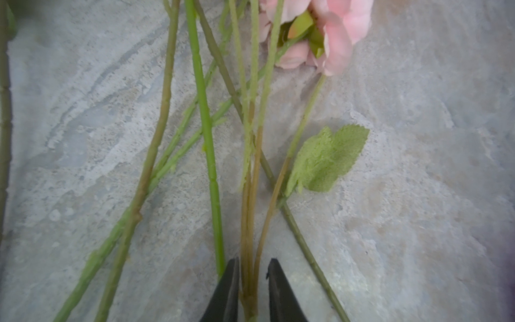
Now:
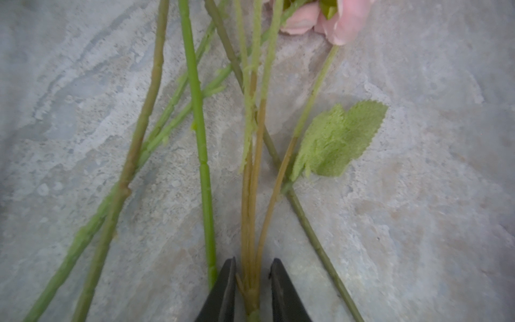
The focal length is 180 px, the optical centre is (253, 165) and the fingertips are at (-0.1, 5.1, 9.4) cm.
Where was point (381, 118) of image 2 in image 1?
[364, 140]
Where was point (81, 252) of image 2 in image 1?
[94, 275]
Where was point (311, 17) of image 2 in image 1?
[301, 55]
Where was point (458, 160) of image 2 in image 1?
[434, 179]
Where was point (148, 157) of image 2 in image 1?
[157, 183]
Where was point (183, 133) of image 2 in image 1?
[187, 159]
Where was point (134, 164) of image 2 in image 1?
[145, 191]
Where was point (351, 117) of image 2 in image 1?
[337, 138]
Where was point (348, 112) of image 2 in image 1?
[335, 134]
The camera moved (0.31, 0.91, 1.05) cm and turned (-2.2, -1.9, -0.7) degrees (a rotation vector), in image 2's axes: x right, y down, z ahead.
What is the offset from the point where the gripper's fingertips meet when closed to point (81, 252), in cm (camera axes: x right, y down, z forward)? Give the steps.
Same point in image 1: (94, 275)
Lens distortion: small
Corrected for the turn = (94, 275) rotated by (2.2, 1.9, 0.7) degrees = (106, 261)
Disparity in x = 106 − 81 = 25 px
Pixels from centre = 106 − 253 = -147 px
Depth = (focal length × move right − pixels from centre × move ahead) / disparity = (180 × 0.31 − (-147) × 1.05) / 25 = (55.8 − (-154.35)) / 25 = 210.15 / 25 = 8.4 cm
Right of the camera ≈ -8.0 cm
Down from the camera ≈ 3.8 cm
From the fingertips = (right, down, depth) − fingertips = (-8.0, 3.8, 8.4) − (-0.1, 5.1, 9.4) = (-7.9, -1.3, -1.0) cm
Is that point where the fingertips would close? no
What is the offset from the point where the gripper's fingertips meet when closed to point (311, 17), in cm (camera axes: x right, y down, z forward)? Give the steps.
Same point in image 1: (301, 55)
Lens distortion: small
Corrected for the turn = (301, 55) rotated by (2.2, 1.9, 0.7) degrees = (310, 45)
Disparity in y = 45 − 17 = 28 px
Pixels from centre = 45 − 165 = -120 px
Depth = (focal length × move down − pixels from centre × move ahead) / disparity = (180 × 0.91 − (-120) × 1.05) / 28 = (163.8 − (-126)) / 28 = 289.8 / 28 = 10.3 cm
Right of the camera ≈ 3.3 cm
Down from the camera ≈ -7.9 cm
From the fingertips = (right, down, depth) − fingertips = (3.3, -7.9, 10.3) − (-0.1, 5.1, 9.4) = (3.4, -13.0, 0.9) cm
Is that point where the fingertips would close? no
